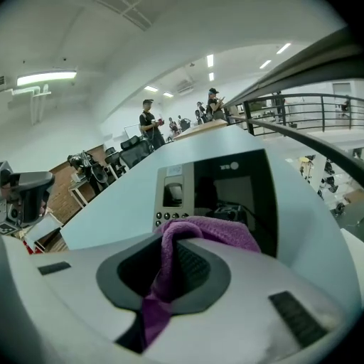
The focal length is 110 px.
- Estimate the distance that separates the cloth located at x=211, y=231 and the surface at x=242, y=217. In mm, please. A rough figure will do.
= 42
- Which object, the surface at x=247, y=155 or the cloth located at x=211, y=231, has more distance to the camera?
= surface at x=247, y=155
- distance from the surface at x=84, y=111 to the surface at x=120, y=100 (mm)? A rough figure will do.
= 1576
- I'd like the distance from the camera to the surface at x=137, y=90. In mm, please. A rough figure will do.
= 2022
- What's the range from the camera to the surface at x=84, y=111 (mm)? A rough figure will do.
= 2297
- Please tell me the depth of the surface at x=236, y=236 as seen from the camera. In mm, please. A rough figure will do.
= 87
